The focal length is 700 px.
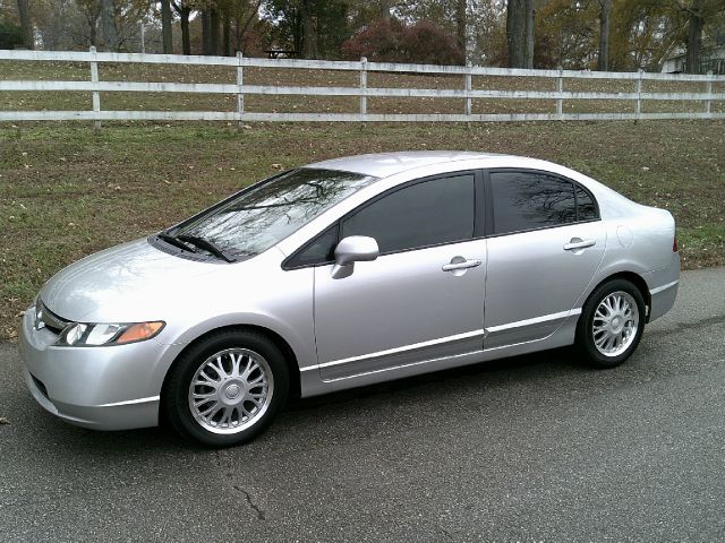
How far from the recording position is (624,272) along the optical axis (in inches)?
201

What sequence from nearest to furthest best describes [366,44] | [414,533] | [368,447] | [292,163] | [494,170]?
[414,533] → [368,447] → [494,170] → [292,163] → [366,44]

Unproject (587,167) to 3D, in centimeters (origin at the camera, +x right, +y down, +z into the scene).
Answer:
(398, -184, 1247)

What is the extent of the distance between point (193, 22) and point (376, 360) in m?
58.2

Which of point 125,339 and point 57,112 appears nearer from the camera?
point 125,339

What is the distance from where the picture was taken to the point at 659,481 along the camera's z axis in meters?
3.55

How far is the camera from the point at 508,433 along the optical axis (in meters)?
4.09

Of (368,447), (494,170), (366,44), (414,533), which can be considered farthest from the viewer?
(366,44)

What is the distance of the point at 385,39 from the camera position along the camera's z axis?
36.2m

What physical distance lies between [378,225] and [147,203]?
18.1 feet

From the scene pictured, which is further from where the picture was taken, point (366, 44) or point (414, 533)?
point (366, 44)

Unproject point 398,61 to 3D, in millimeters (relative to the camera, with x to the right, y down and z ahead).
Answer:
(1823, -10734, 35969)

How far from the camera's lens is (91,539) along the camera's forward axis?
119 inches

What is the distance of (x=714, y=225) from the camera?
10.3m

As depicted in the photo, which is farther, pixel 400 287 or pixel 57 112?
pixel 57 112

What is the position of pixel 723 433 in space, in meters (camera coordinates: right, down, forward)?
(2.09, 0.94, 4.09)

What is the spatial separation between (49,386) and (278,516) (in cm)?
140

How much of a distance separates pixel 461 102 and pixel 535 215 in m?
14.7

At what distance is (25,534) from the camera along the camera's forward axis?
3.04 m

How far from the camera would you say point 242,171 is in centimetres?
1054

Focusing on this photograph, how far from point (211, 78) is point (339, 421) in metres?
18.3

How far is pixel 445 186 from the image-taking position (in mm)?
4574

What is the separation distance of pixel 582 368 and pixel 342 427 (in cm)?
202
